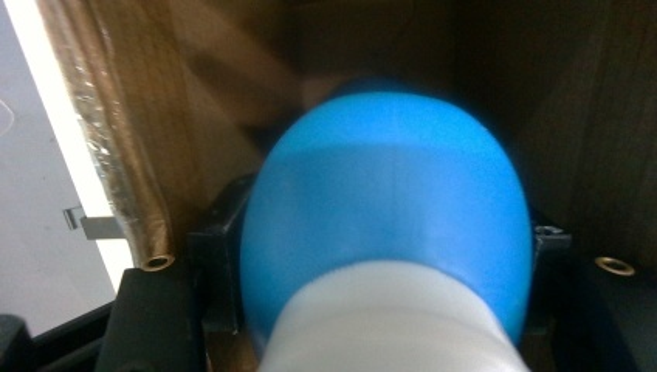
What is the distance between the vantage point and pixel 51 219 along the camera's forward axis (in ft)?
3.787

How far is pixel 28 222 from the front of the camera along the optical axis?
1.168m

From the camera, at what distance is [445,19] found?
0.596 feet

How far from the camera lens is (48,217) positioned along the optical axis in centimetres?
115.2

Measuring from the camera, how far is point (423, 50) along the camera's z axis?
7.44 inches

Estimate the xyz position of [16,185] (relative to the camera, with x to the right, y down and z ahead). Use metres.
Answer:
(-1.046, -0.004, 1.117)

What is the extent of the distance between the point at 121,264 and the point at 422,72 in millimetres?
300

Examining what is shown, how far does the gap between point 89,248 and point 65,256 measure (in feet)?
0.360

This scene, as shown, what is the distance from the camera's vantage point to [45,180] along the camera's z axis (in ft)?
3.606

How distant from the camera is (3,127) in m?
1.046

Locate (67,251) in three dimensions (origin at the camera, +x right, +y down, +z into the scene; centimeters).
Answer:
(-93.7, 23.4, 119.5)

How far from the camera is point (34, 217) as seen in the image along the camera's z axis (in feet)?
3.799

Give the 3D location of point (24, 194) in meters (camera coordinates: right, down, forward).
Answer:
(-1.030, 0.027, 1.128)

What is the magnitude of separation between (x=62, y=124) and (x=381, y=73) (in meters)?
0.250

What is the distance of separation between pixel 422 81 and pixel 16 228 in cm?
154.1

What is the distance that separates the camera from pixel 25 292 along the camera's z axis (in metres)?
1.282
